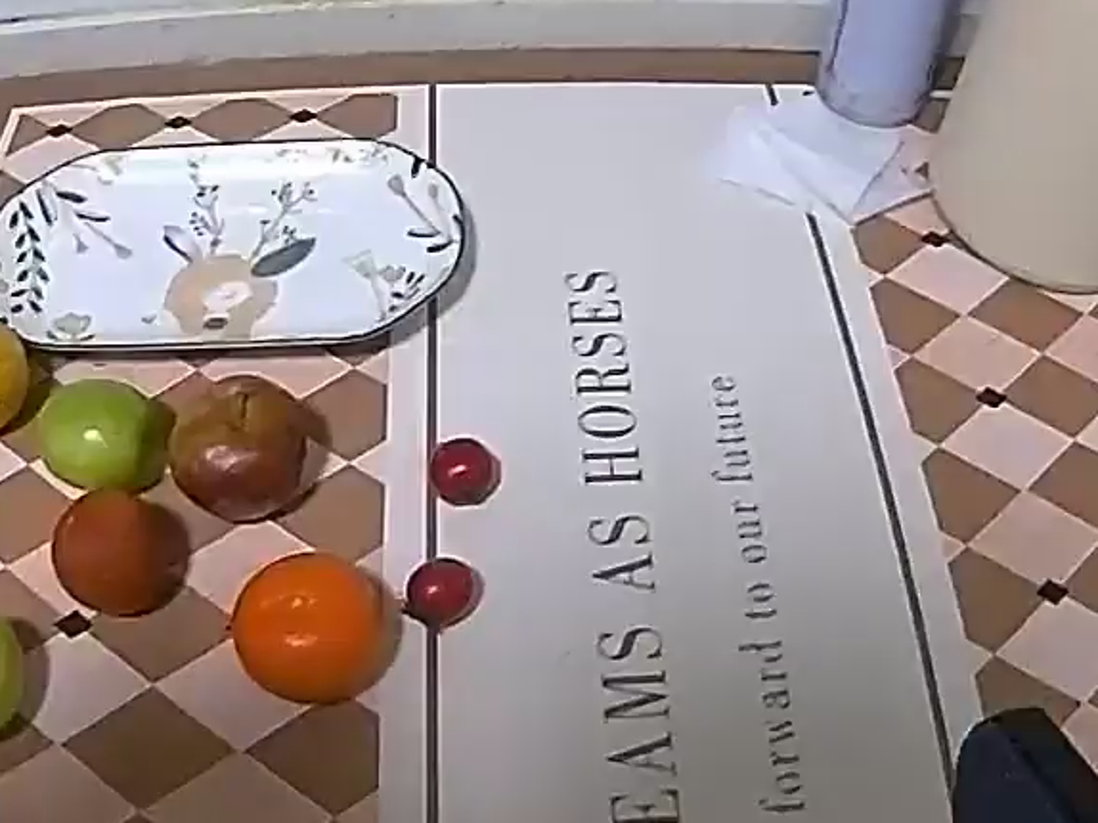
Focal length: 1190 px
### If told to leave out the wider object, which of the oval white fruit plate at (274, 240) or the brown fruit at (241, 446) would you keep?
The brown fruit

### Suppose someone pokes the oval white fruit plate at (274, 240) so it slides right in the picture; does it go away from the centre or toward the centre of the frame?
Toward the centre

